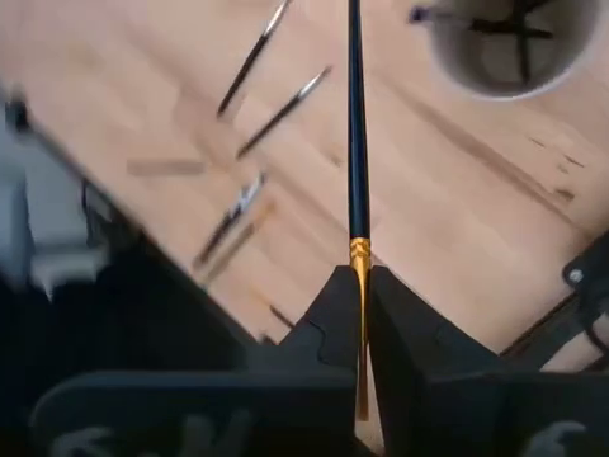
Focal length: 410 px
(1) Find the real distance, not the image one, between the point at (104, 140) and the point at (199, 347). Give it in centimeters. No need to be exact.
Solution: roughly 30cm
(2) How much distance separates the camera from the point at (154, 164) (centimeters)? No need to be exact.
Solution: roughly 52cm
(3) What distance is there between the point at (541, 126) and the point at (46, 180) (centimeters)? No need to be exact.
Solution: roughly 66cm
